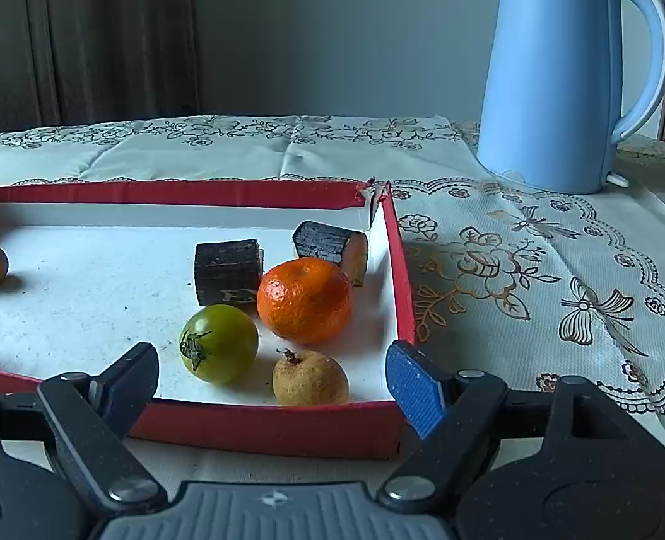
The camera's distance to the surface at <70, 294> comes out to 10 inches.
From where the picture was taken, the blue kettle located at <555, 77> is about 15 inches away.
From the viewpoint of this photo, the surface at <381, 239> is 11 inches away.
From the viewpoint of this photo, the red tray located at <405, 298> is 8 inches away.
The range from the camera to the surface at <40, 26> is 29 inches.
